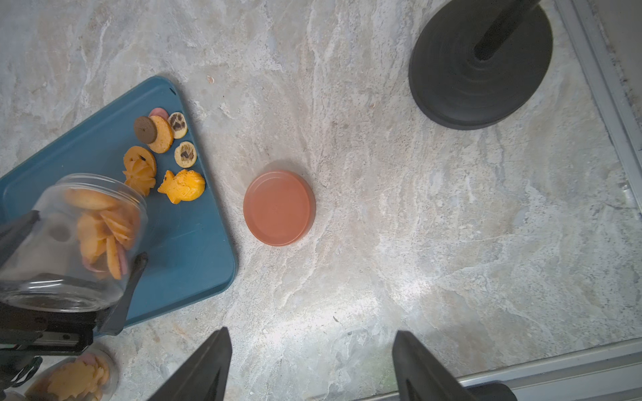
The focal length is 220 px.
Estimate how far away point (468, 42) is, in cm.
20.7
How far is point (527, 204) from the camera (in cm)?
21.9
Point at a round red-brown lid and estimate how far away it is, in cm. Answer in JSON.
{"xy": [279, 207], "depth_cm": 25.7}
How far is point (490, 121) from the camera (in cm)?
21.3
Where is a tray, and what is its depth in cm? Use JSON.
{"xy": [187, 250], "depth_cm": 30.0}
